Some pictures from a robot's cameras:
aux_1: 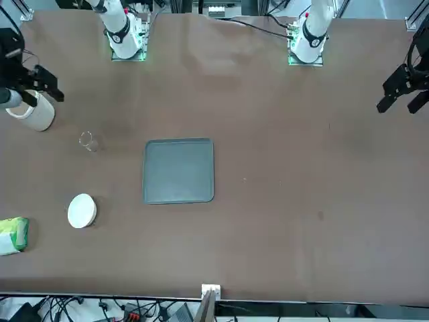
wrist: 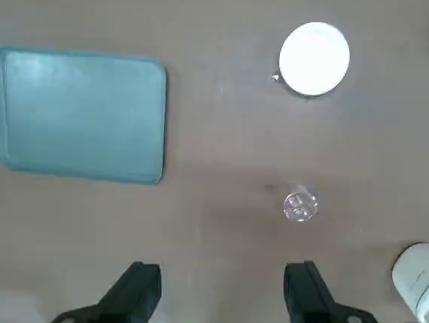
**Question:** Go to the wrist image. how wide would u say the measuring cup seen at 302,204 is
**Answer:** 69 mm

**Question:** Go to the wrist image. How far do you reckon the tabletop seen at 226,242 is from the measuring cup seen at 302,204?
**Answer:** 182 mm

